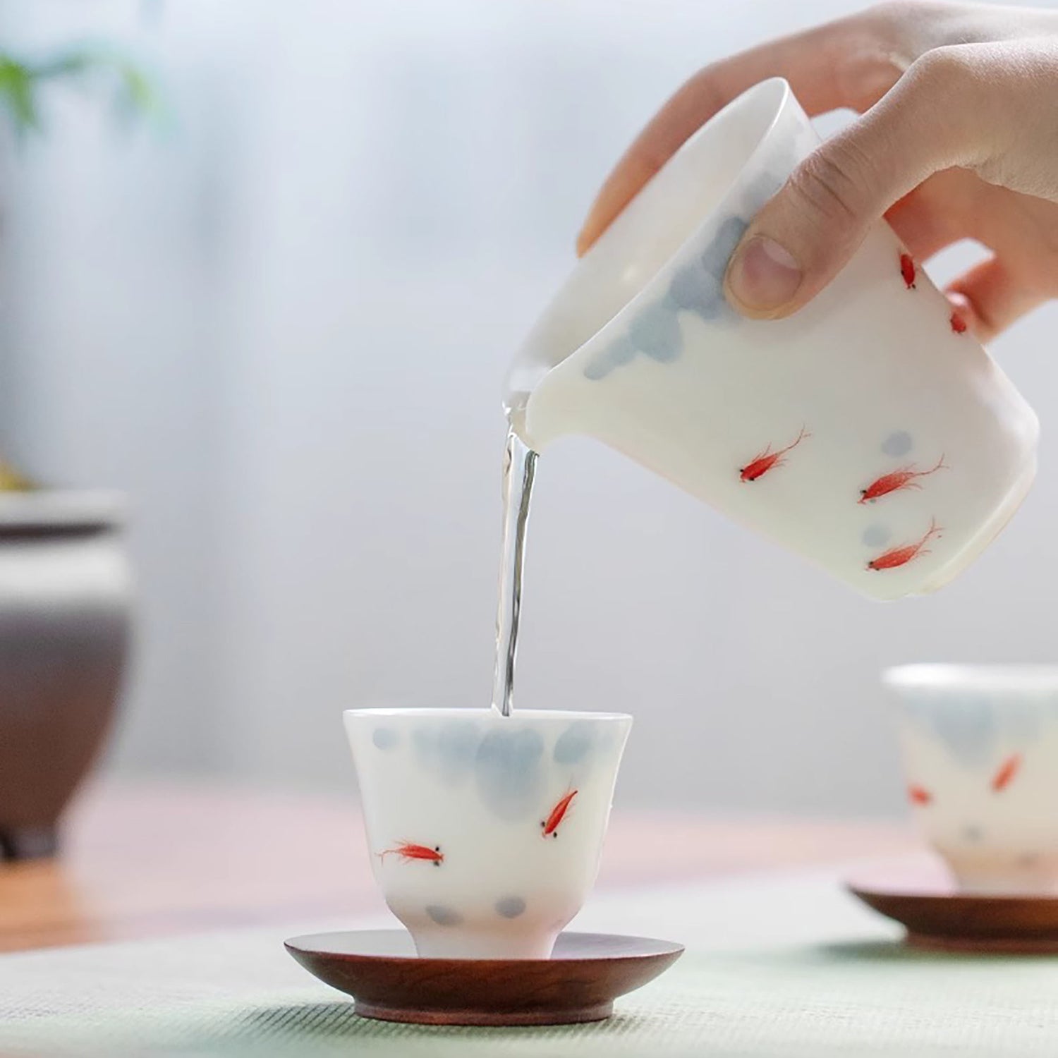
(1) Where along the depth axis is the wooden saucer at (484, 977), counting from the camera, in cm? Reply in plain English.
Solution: Roughly 62.1 cm from the viewpoint.
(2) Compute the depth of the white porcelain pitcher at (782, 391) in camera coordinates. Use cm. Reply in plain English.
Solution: Around 66.3 cm.
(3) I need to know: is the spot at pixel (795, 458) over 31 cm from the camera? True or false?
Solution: true
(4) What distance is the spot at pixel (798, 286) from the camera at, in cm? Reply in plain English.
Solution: It's roughly 65.1 cm from the lens.
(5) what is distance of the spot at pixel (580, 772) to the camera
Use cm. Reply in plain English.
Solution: It's 65.9 cm away.
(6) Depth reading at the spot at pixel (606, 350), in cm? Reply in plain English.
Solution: Roughly 65.3 cm.
